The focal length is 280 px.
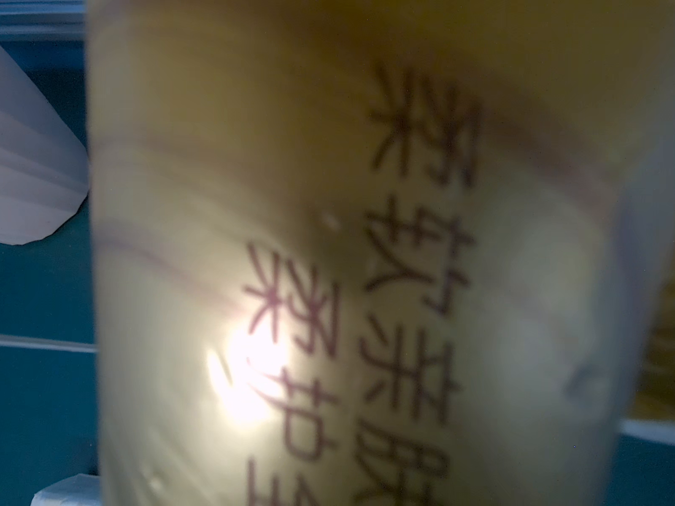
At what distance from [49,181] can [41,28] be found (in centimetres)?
20.4

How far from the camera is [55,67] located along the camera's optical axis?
0.367 meters

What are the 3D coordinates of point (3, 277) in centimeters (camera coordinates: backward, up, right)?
(-29.5, -2.6, -38.2)

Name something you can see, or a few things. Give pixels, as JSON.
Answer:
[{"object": "blurred gold tissue pack", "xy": [311, 262]}]

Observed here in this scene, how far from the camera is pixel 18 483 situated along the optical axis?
0.777 ft

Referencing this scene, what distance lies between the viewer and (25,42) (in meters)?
0.345

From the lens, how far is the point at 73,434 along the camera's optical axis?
250 millimetres

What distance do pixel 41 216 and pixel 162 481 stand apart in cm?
37.2

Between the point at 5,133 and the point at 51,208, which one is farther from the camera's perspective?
the point at 51,208

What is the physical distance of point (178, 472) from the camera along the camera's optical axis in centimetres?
6.2

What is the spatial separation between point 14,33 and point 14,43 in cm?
1.3

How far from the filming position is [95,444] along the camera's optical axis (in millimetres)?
248

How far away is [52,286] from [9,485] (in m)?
0.182

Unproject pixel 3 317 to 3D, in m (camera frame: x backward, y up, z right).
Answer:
(-0.282, -0.066, -0.368)

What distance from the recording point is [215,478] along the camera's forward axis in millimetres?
59

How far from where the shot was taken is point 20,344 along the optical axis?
273 millimetres

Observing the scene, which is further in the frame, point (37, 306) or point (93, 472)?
point (37, 306)
